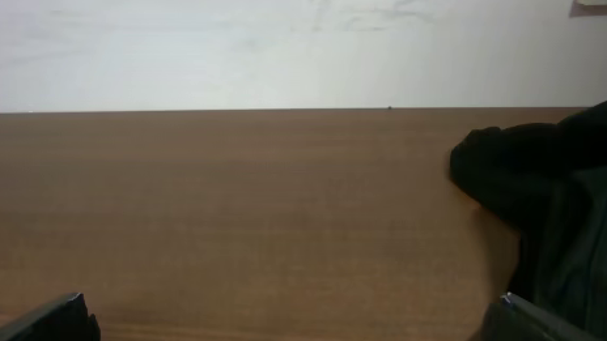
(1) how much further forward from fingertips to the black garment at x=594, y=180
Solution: 7.2 inches.
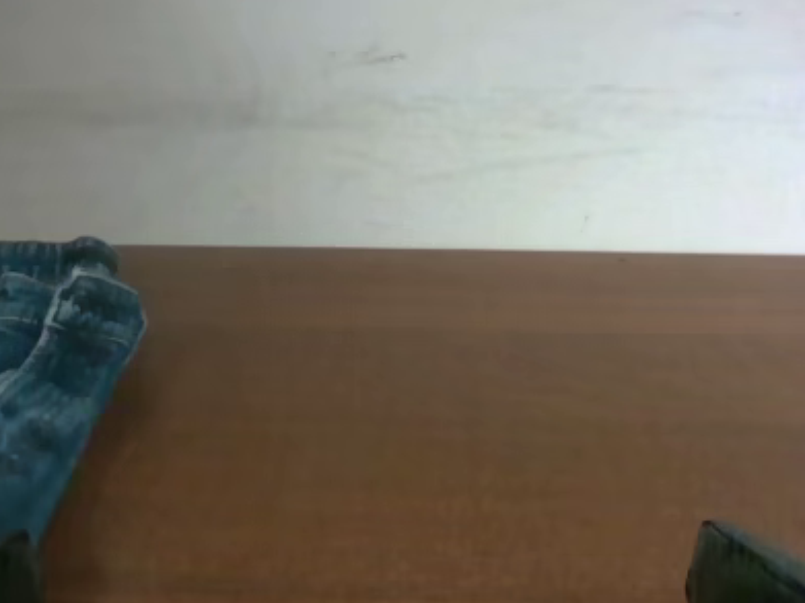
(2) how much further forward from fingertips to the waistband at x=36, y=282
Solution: 13.0 inches.
